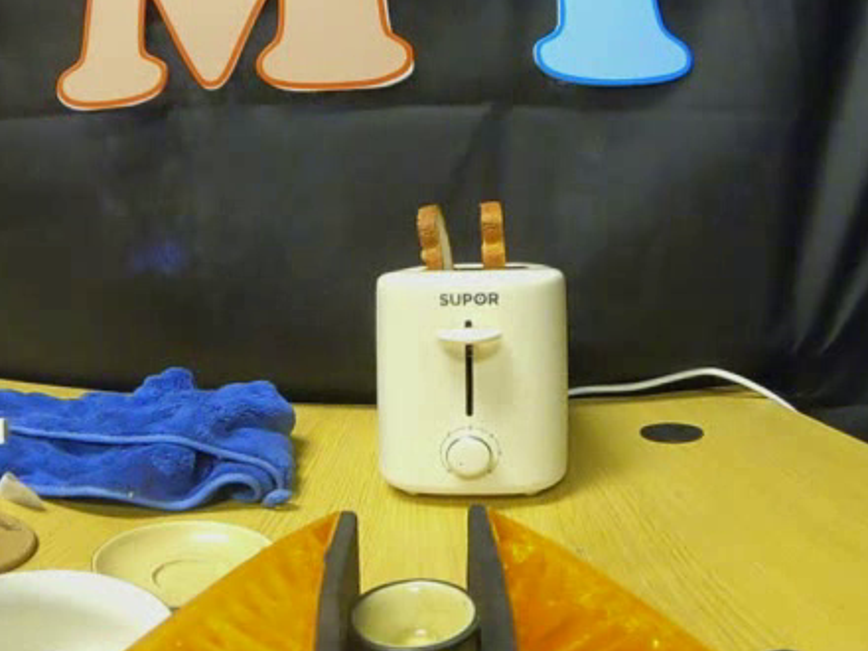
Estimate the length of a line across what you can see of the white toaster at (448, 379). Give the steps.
Real span ≈ 12.4 cm
Endpoints: (376, 380), (566, 378)
Apparent span = √((566 - 376)² + (380 - 378)²) = 190 px
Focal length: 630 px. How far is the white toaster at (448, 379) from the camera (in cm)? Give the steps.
Depth = focal length × real span / apparent span = 630 × 12.4 / 190 = 41.1 cm
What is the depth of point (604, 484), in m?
0.405
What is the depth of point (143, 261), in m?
0.616
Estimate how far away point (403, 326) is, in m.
0.403
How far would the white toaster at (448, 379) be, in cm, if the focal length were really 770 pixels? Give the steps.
Depth = focal length × real span / apparent span = 770 × 12.4 / 190 = 50.3 cm
